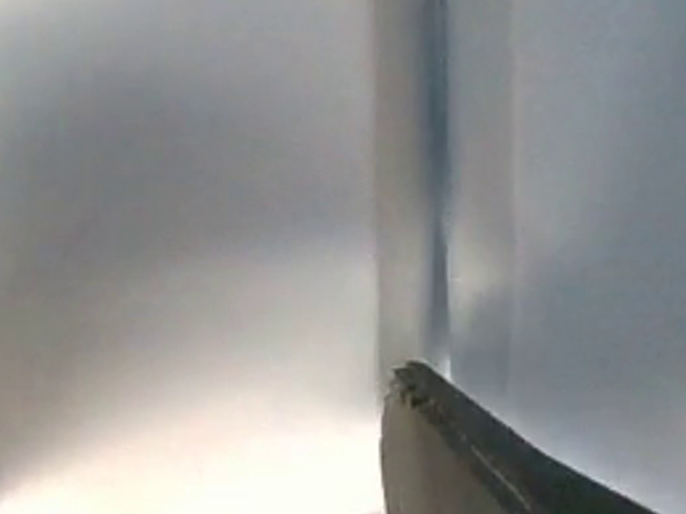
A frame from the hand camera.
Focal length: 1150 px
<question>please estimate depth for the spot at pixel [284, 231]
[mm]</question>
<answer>Approximately 131mm.</answer>
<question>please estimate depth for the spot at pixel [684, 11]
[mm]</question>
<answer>Approximately 107mm.</answer>
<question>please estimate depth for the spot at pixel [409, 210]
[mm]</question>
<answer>Approximately 136mm.</answer>
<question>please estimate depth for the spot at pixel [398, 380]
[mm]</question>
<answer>Approximately 140mm.</answer>
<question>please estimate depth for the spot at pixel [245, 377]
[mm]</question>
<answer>Approximately 141mm.</answer>
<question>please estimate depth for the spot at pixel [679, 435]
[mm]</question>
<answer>Approximately 129mm.</answer>
